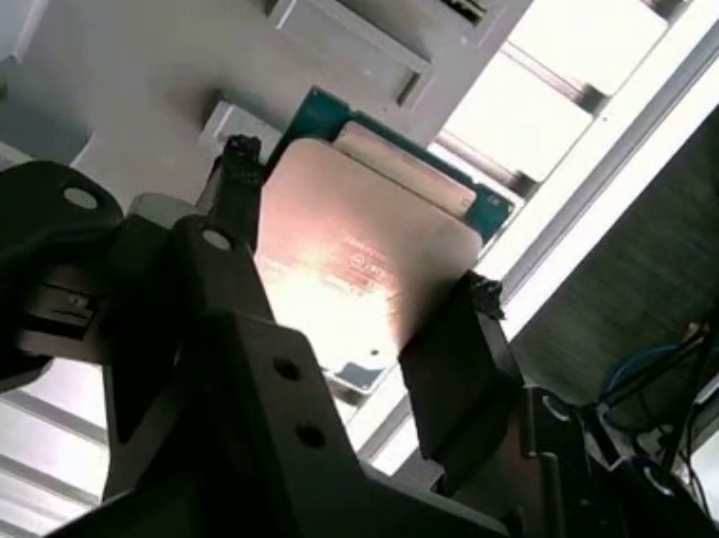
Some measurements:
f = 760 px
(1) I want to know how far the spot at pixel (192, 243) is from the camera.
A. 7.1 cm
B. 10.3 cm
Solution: B
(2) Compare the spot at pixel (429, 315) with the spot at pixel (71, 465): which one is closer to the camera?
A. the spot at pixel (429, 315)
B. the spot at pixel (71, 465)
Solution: A
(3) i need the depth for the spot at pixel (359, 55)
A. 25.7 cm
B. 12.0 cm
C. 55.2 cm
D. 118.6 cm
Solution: A
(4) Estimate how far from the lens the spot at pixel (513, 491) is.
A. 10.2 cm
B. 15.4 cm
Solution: A
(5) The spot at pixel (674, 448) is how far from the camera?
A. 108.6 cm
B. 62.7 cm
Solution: A
